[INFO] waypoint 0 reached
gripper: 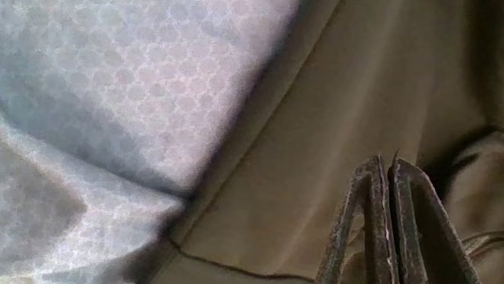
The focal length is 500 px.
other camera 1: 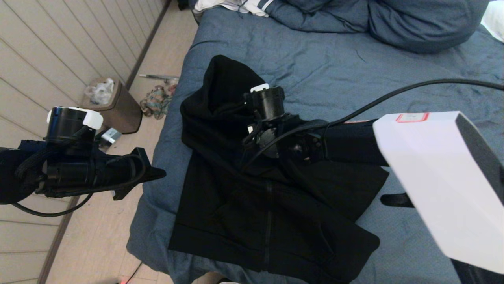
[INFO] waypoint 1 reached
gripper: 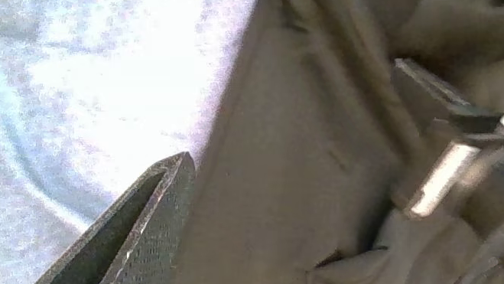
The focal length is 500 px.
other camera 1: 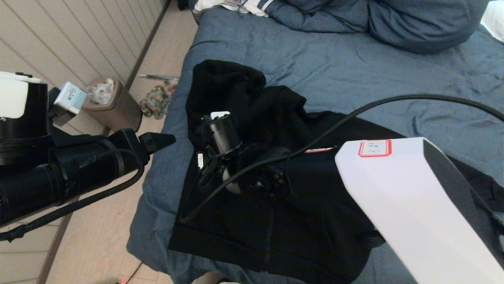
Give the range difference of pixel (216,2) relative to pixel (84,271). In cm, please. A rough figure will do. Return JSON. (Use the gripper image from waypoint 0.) {"result_cm": -4}
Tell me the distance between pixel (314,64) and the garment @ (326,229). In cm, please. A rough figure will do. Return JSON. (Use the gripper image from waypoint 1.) {"result_cm": 11}
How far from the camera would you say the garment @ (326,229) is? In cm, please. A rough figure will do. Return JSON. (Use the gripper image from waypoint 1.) {"result_cm": 34}
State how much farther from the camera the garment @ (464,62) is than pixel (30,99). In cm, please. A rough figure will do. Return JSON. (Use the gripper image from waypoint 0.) {"result_cm": 4}
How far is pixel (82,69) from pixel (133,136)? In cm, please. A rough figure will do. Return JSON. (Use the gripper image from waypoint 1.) {"result_cm": 5}
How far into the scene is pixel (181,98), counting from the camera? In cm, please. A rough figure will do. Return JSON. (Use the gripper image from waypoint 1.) {"result_cm": 33}
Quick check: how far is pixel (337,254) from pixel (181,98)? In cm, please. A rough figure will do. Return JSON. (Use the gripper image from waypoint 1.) {"result_cm": 15}
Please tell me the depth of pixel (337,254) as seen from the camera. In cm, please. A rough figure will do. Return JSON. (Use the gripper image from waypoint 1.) {"result_cm": 34}
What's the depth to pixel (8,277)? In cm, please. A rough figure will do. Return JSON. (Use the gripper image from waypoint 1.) {"result_cm": 32}
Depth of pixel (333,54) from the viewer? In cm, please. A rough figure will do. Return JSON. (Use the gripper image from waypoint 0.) {"result_cm": 20}
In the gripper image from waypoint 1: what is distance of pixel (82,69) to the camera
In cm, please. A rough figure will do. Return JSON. {"result_cm": 33}
